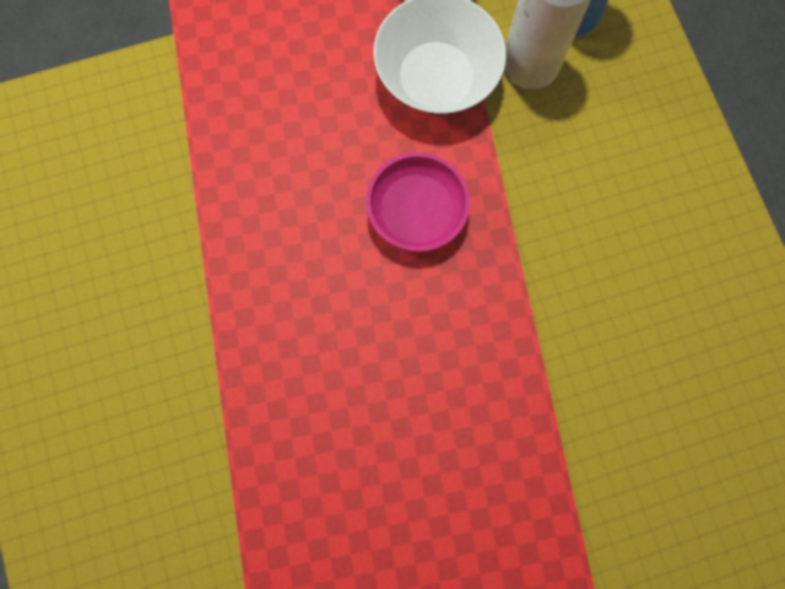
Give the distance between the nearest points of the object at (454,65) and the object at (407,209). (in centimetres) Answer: 3.5
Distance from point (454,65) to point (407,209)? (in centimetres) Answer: 14.4
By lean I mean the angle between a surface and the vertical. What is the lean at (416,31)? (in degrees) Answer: 30
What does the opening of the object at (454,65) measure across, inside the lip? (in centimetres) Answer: 11.0
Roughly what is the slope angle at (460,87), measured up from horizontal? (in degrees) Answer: 1
